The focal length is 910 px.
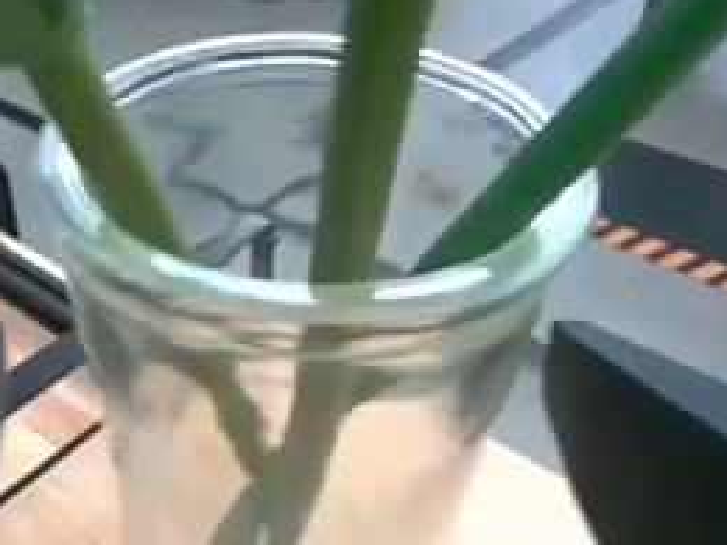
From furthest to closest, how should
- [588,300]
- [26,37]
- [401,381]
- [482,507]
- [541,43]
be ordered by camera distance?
[541,43] → [588,300] → [482,507] → [401,381] → [26,37]

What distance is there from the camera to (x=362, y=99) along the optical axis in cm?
7.9

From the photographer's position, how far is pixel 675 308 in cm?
192.6

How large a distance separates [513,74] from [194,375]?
273.9cm

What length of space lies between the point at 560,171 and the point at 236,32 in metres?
2.902

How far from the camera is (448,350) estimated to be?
90 mm

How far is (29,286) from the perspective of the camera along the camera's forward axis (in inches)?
19.00

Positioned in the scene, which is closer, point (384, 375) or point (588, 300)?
point (384, 375)

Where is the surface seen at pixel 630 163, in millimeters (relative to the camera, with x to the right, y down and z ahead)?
(649, -275, 2377)

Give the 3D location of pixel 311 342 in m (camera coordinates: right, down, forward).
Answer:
(-0.005, 0.006, 0.085)

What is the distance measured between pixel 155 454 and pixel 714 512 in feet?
0.179

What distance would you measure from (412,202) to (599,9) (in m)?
3.266

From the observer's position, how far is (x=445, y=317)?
0.285 ft

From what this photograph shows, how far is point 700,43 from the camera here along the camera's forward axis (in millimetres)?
81

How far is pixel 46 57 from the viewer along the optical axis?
0.073 meters

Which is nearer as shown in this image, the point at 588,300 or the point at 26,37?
the point at 26,37

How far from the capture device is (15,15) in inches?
2.71
